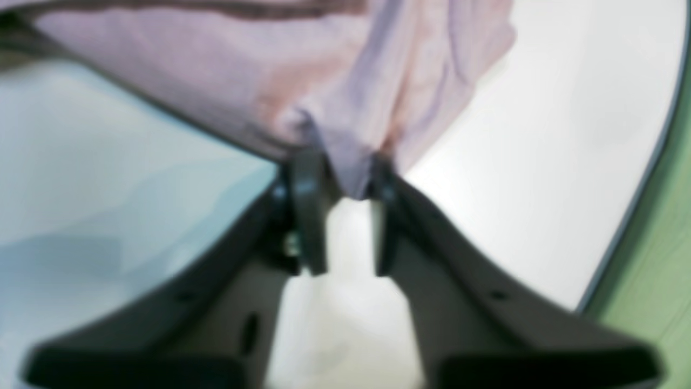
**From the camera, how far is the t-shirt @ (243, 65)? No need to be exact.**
It's about 10 centimeters away.

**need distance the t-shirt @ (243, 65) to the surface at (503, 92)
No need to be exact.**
My estimate is 11 centimeters.

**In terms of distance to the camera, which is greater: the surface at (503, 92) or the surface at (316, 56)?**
The surface at (503, 92) is more distant.

